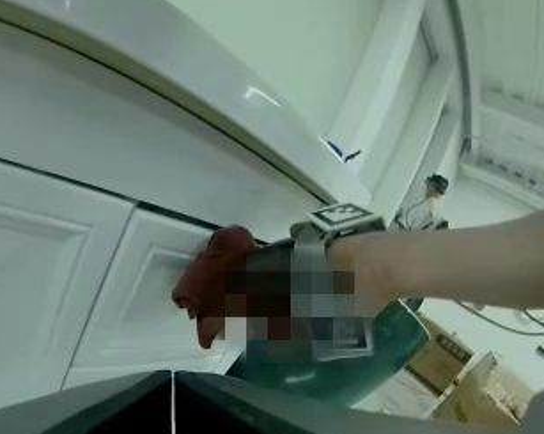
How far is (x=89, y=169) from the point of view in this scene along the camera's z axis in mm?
169

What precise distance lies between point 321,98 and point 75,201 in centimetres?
128.6

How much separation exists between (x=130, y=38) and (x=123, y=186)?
0.115m

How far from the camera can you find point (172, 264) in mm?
269

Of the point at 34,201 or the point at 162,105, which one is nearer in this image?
the point at 34,201

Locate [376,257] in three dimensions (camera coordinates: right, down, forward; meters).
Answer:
(0.089, 0.033, 0.237)

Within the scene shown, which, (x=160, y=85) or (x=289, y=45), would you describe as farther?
(x=289, y=45)

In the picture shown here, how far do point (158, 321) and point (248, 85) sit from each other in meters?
0.276

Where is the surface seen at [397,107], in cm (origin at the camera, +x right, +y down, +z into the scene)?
(85.0, -70.7, 179.5)

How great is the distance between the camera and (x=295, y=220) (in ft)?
1.314

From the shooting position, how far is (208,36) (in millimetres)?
167

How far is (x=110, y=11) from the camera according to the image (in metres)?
0.116

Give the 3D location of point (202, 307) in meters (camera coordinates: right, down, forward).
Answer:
(-0.072, 0.100, 0.280)

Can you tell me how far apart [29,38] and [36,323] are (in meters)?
0.247

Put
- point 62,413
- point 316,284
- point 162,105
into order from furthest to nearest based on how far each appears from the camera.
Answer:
point 316,284, point 162,105, point 62,413

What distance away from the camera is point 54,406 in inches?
1.90

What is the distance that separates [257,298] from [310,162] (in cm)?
15.6

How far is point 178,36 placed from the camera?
15.2 cm

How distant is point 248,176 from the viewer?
29.9cm

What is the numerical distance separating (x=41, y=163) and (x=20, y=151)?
0.018 m

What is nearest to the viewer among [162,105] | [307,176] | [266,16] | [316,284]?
[162,105]

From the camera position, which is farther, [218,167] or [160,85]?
[218,167]

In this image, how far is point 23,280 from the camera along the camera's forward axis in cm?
15.3
